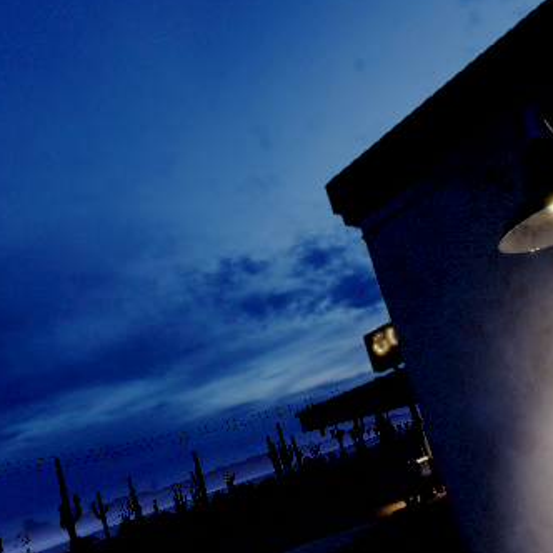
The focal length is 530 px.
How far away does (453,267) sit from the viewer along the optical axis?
2.47 metres

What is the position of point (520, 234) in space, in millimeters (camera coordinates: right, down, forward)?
(839, -145, 1719)

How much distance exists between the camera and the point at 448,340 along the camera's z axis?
2476mm

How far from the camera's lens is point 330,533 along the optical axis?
1924 cm

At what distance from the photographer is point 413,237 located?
2.67 m

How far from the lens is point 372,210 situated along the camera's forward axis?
2.88m

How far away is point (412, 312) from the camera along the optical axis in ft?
8.73

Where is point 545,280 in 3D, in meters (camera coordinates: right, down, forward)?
(1.15, 0.01, 2.10)

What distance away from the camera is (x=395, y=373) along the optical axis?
16.3m

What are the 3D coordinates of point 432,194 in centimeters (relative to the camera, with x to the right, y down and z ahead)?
(79, -40, 259)

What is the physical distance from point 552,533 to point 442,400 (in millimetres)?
784

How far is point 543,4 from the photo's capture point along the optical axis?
210cm

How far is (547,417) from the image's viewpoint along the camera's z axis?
206 cm
